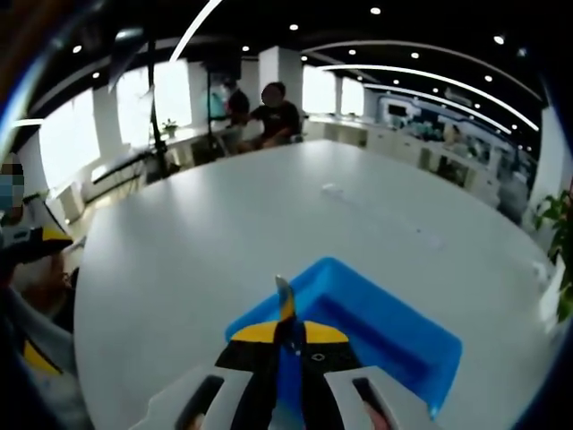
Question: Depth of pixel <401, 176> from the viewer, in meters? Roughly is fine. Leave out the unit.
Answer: 0.55

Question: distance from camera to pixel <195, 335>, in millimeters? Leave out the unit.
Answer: 159

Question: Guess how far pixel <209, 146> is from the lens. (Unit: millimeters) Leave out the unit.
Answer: 1536

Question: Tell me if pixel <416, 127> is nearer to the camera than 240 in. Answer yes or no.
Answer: Yes

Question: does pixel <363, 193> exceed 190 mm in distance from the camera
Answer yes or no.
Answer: Yes

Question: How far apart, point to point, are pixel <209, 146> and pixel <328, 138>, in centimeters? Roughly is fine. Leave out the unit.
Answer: 183

